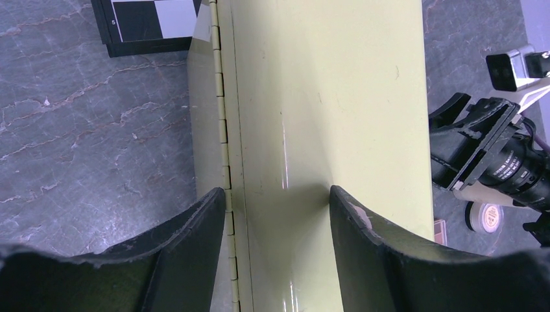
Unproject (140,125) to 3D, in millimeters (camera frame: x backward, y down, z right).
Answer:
(-291, -33, -145)

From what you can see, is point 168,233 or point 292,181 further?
point 292,181

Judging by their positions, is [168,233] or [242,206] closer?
[168,233]

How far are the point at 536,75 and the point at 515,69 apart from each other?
1.8cm

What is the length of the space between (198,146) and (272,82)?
0.512 ft

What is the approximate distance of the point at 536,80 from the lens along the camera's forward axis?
271 mm

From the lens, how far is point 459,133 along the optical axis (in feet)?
0.89

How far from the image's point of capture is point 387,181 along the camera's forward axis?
170mm

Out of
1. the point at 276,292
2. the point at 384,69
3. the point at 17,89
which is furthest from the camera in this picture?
the point at 17,89

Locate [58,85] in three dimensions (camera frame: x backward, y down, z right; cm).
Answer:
(-26.3, -6.7, -21.0)

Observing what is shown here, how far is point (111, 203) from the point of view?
0.28 meters

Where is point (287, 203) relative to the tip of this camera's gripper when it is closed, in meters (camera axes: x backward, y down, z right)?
(0.012, 0.004, 0.006)

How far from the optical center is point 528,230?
309mm

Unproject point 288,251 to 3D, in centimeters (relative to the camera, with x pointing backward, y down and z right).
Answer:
(-13.7, 4.6, 0.4)

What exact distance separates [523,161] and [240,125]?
30.6 cm

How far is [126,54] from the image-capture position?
0.28 meters

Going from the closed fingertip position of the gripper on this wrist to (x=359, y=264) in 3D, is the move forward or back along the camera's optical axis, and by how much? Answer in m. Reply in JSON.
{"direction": "back", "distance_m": 0.060}

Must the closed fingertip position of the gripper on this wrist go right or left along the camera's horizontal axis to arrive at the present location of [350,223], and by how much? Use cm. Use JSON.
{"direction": "right", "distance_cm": 2.7}

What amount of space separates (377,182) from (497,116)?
0.18 m

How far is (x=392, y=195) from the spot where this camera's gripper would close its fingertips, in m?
0.07

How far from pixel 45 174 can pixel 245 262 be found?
23.5 cm

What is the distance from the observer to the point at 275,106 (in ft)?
0.44

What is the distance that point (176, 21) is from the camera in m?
0.27

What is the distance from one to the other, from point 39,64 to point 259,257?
278 mm

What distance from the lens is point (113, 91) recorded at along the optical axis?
281 mm

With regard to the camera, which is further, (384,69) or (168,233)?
(384,69)

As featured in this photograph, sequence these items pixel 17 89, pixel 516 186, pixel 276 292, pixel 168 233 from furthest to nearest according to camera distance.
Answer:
pixel 516 186 > pixel 17 89 > pixel 276 292 > pixel 168 233
